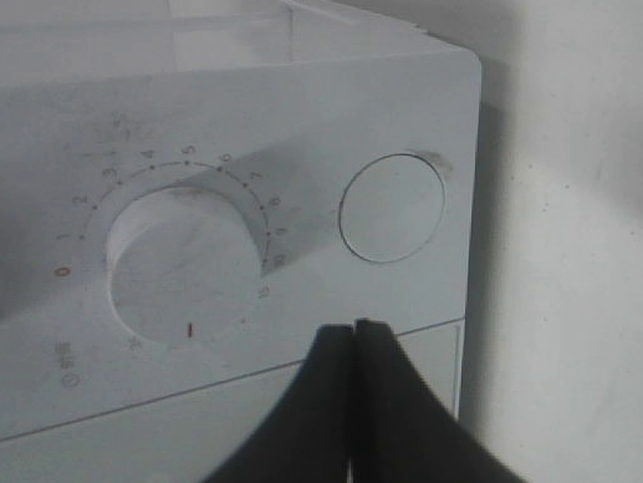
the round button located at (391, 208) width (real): 0.034 m
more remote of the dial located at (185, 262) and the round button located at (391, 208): the round button
